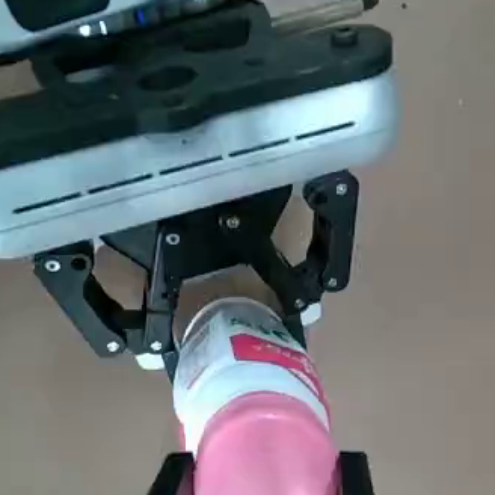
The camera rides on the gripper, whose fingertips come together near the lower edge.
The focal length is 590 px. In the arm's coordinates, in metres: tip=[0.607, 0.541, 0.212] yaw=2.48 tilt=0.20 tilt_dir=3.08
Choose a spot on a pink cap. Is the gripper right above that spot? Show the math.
Pink cap: at (258, 471)
Where the gripper would land: (270, 475)
Error right in the image ≈ -0.004 m
Error up in the image ≈ 0.005 m
Image right, in the arm's axes = (cos(yaw), sin(yaw)) = (cos(2.48), sin(2.48)) = (-0.789, 0.614)
Image up, in the arm's axes = (-sin(yaw), cos(yaw)) = (-0.614, -0.789)
Move = error right × image right + error up × image up = -0.004 × (-0.789, 0.614) + 0.005 × (-0.614, -0.789) = (0.000, -0.006) m
New position = tip + move = (0.607, 0.541) + (0.000, -0.006) = (0.607, 0.535) m
Distance to move = √(0.000² + (-0.006)²) = 0.006 m
Lined up (within 0.02 m)? 0.006 < 0.02, so yes
